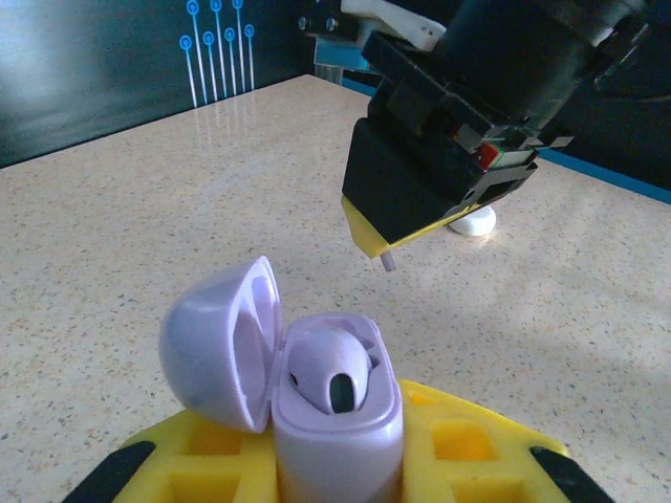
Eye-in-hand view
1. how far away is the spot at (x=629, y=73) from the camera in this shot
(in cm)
About 49.7 centimetres from the camera.
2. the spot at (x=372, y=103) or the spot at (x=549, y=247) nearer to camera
The spot at (x=372, y=103), it seems.
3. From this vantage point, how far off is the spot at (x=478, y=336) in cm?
I'd say 30.7 centimetres.
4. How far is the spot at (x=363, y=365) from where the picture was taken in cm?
The spot at (x=363, y=365) sits about 6.2 centimetres away.
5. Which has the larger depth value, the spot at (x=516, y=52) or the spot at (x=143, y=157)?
It would be the spot at (x=143, y=157).
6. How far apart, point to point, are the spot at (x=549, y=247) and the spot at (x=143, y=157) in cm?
~45.0 centimetres
